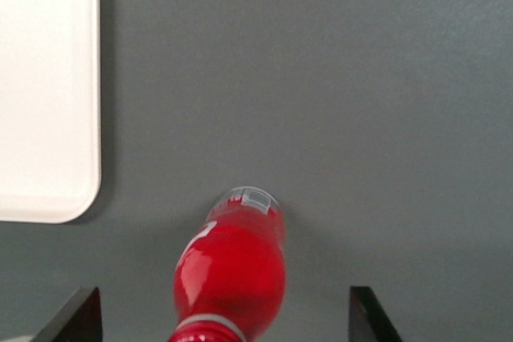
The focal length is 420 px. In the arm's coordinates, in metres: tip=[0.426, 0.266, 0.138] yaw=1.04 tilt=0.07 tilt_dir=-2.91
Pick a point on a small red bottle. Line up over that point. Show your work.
Small red bottle: pixel (223, 300)
Spot straight below the gripper: (225, 277)
Error right in the image ≈ 0.000 m
Error up in the image ≈ -0.007 m
Image right, in the arm's axes = (cos(yaw), sin(yaw)) = (cos(1.04), sin(1.04)) = (0.506, 0.862)
Image up, in the arm's axes = (-sin(yaw), cos(yaw)) = (-0.862, 0.506)
Move = error right × image right + error up × image up = 0.000 × (0.506, 0.862) + (-0.007) × (-0.862, 0.506) = (0.006, -0.004) m
Target = tip + move = (0.426, 0.266) + (0.006, -0.004) = (0.432, 0.262) m
Length of the move = √(0.006² + (-0.004)²) = 0.007 m
Already lined up (within 0.02 m)? 0.007 < 0.02, so yes
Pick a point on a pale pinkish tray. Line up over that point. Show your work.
Pale pinkish tray: pixel (24, 50)
Spot straight below the gripper: (225, 277)
Error right in the image ≈ -0.153 m
Error up in the image ≈ 0.115 m
Image right, in the arm's axes = (cos(yaw), sin(yaw)) = (cos(1.04), sin(1.04)) = (0.506, 0.862)
Image up, in the arm's axes = (-sin(yaw), cos(yaw)) = (-0.862, 0.506)
Move = error right × image right + error up × image up = -0.153 × (0.506, 0.862) + 0.115 × (-0.862, 0.506) = (-0.177, -0.074) m
Target = tip + move = (0.426, 0.266) + (-0.177, -0.074) = (0.249, 0.192) m
Length of the move = √((-0.177)² + (-0.074)²) = 0.192 m
Already lined up (within 0.02 m)? 0.192 ≥ 0.02, so no
